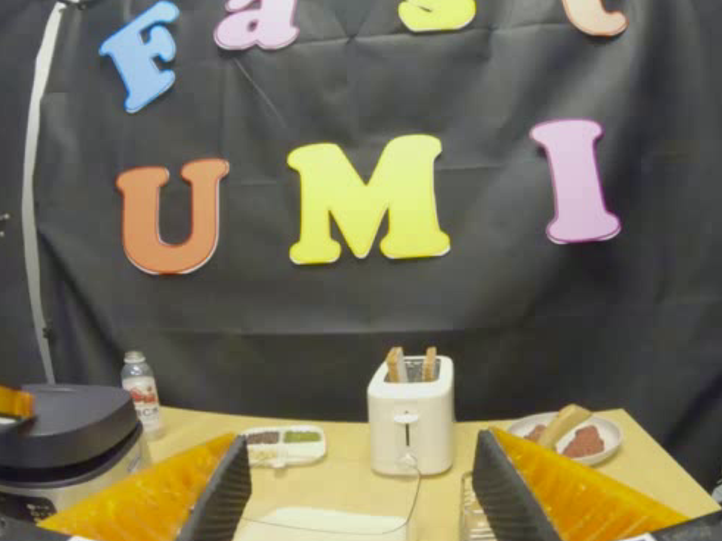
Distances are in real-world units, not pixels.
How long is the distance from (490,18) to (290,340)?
1.027 metres

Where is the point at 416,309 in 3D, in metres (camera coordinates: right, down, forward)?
(0.121, 0.096, 1.010)

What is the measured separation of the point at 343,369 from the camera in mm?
1027

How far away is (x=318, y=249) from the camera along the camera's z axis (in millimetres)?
1058

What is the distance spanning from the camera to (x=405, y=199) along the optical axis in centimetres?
103.3

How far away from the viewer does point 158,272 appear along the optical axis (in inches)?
42.25

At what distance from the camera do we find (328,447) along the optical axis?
786mm

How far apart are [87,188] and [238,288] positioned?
0.530m

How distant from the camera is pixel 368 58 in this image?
1.044 metres

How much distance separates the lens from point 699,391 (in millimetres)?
859

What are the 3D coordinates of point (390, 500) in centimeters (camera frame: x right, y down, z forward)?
(4.3, 36.7, 58.8)

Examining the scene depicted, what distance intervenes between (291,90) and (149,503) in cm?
112.0

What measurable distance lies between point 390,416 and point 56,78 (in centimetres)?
135.3

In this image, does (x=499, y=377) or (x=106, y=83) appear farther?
(x=106, y=83)

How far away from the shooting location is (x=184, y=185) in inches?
42.34

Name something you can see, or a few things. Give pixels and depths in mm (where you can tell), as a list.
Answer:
- small bottle (140, 391)
- chopstick holder (472, 524): 418 mm
- cooker (44, 443)
- divided tray (283, 443): 782 mm
- white toaster (410, 413): 642 mm
